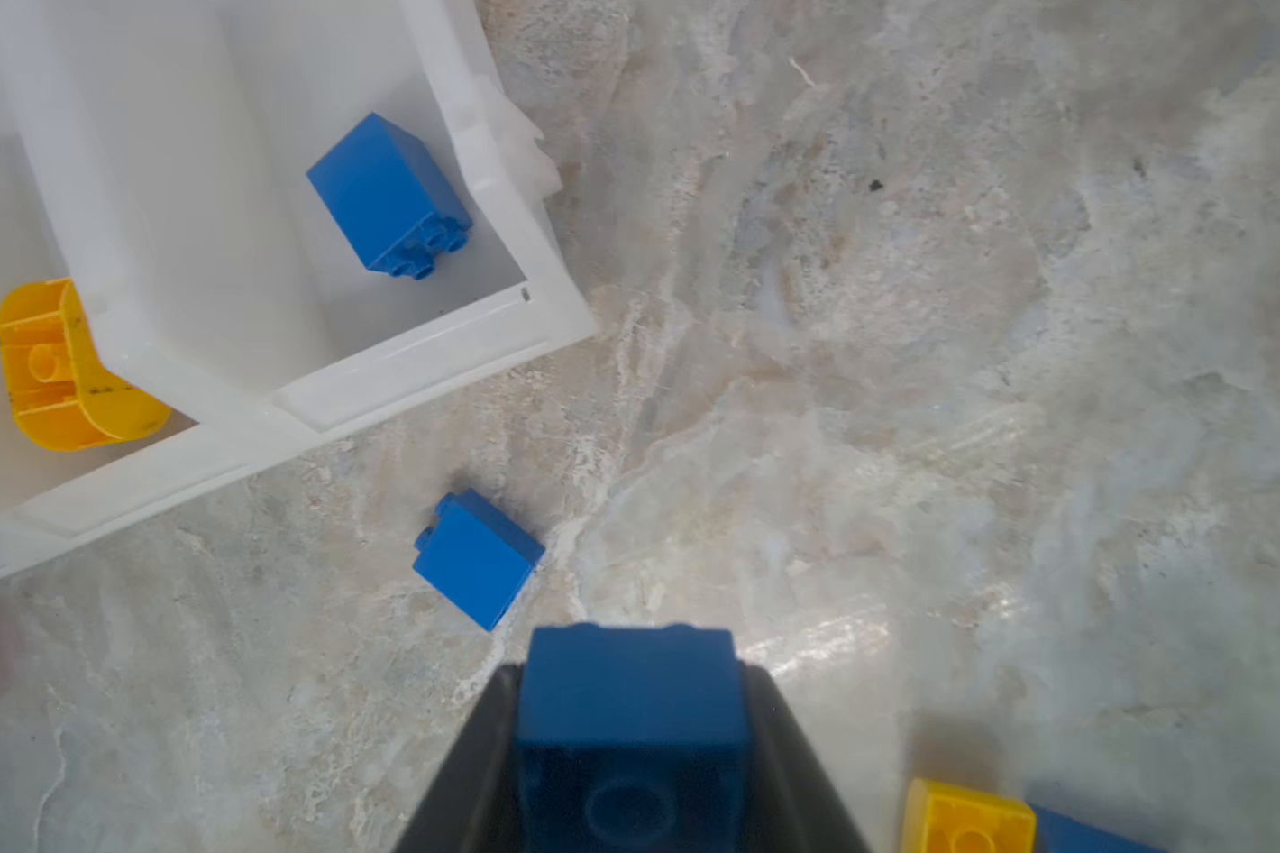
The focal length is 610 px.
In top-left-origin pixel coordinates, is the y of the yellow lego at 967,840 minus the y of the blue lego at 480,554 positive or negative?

positive

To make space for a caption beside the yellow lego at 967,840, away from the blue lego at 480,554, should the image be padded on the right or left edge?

right

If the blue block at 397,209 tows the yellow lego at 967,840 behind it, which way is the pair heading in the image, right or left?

left

